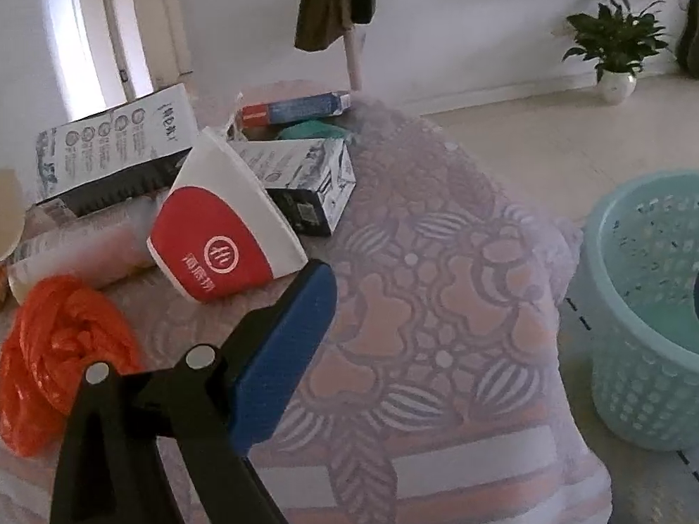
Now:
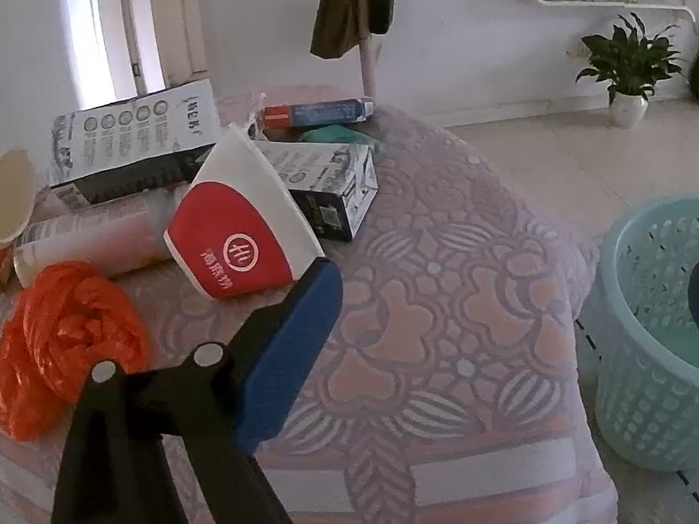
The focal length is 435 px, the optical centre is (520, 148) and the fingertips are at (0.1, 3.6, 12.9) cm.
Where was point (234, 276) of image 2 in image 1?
[216, 278]
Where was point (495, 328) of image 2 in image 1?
[472, 317]
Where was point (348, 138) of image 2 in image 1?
[324, 132]
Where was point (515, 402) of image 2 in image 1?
[493, 392]
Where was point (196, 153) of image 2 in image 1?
[174, 159]
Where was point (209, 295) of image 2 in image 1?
[193, 298]
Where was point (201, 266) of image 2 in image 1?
[184, 271]
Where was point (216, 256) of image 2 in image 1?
[197, 260]
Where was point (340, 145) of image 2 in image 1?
[315, 141]
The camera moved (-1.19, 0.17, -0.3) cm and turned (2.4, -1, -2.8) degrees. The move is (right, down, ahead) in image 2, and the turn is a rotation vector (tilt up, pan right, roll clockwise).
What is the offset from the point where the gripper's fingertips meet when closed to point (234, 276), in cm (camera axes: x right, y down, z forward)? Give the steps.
Same point in image 1: (216, 278)
Lens distortion: too large to triangulate
Depth by eye ≈ 18.5 cm
Right of the camera ≈ -15.0 cm
Down from the camera ≈ 6.8 cm
Offset = (right, down, depth) - fingertips = (-15.0, 6.8, 18.5) - (0.1, 3.6, 12.9) = (-15.1, 3.2, 5.6) cm
Between the fingers? no
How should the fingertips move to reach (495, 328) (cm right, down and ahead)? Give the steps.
Same point in image 1: (472, 317)
Lens distortion: too large to triangulate
Depth by eye ≈ 20.1 cm
Right of the camera ≈ -1.2 cm
Down from the camera ≈ 8.9 cm
Offset = (right, down, depth) - fingertips = (-1.2, 8.9, 20.1) - (0.1, 3.6, 12.9) = (-1.3, 5.3, 7.2) cm
Between the fingers? no
